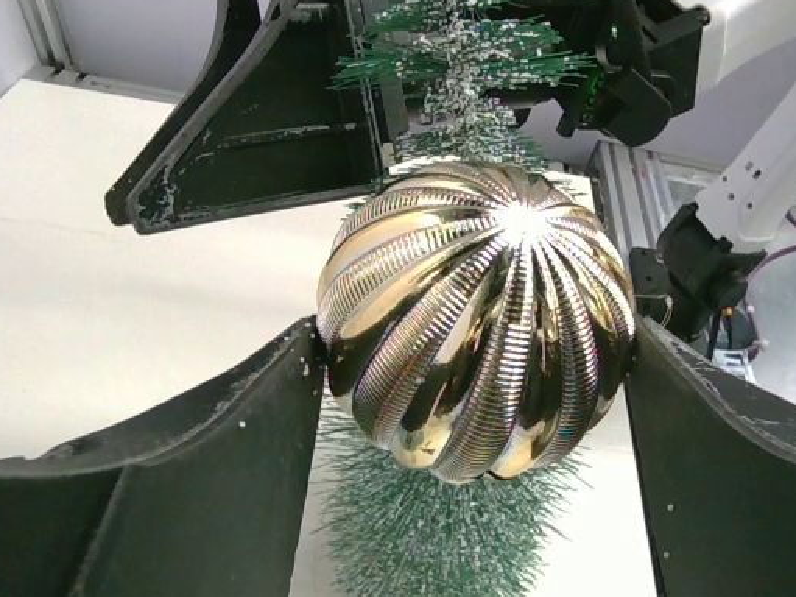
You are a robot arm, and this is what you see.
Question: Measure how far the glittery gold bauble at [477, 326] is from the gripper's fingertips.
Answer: 23 millimeters

